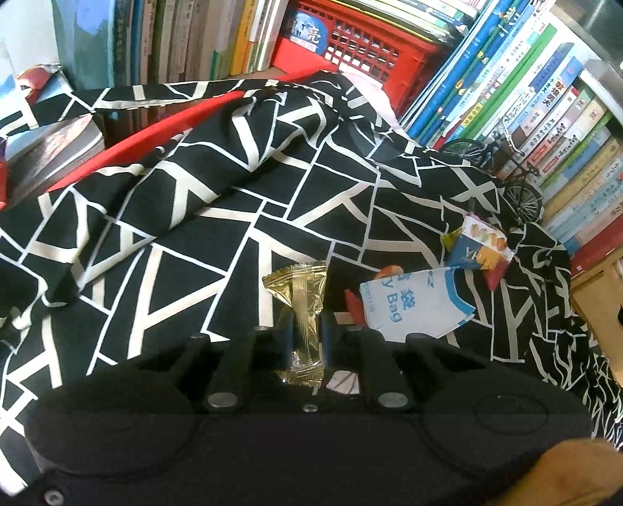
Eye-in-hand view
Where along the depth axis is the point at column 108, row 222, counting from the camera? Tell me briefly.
About 0.174 m.

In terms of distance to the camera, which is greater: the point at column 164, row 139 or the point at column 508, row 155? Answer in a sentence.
That's the point at column 508, row 155.

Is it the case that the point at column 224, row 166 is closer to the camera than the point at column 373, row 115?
yes

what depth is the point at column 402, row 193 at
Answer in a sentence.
The camera is 0.298 m from the point at column 402, row 193.

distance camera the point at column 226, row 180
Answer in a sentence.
The point at column 226, row 180 sits about 0.218 m away.

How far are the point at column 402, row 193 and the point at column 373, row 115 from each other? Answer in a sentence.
I'd say 0.108 m.

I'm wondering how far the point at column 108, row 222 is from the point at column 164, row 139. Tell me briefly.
Around 0.087 m, point to point.

